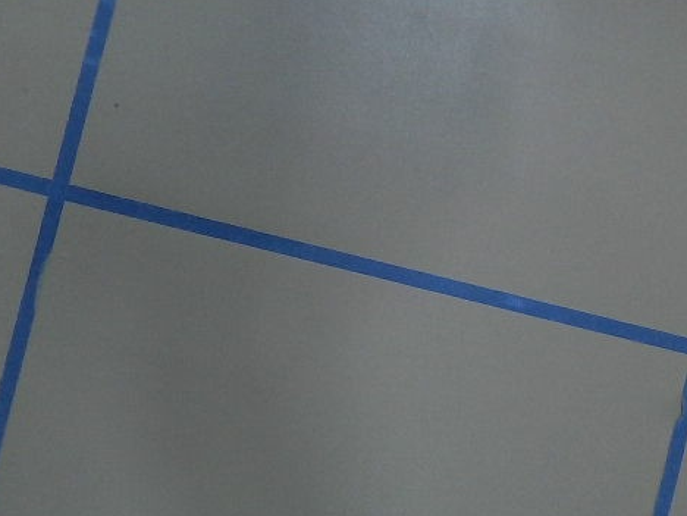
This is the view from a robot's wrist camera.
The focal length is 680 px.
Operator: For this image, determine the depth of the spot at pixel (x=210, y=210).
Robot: 408 mm
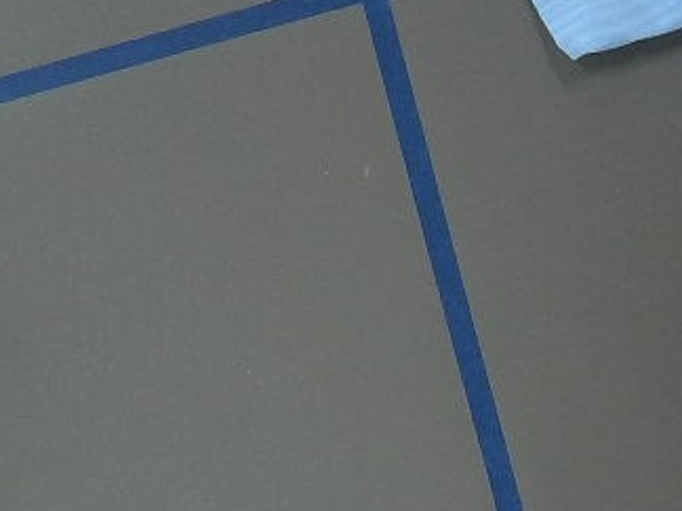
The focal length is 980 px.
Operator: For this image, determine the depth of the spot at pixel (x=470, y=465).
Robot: 374 mm
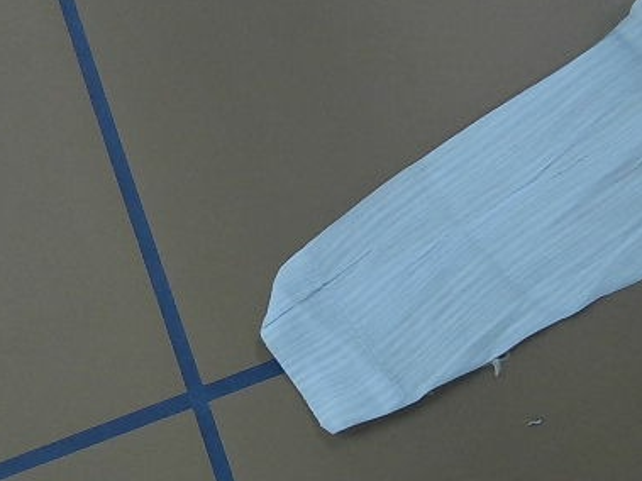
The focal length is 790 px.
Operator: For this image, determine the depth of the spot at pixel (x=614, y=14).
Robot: 492 mm
